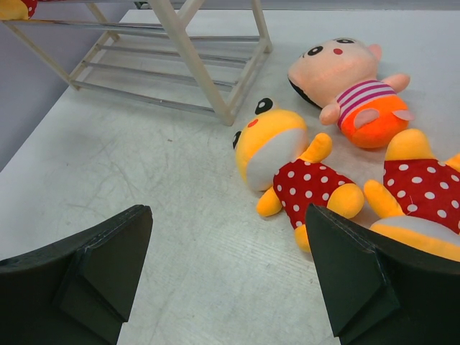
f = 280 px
**Is the red dotted dress at x=302, y=183 to your left, gripper-wise?
1: Yes
2: No**
2

**Fingertips to the yellow-orange stuffed toy at x=415, y=203: how far?
1: 0.132m
2: 0.225m
3: 0.078m**
2

**The red dotted dress at x=302, y=183 is how far from the camera?
1: 0.325m
2: 0.644m
3: 2.522m
4: 1.274m**
1

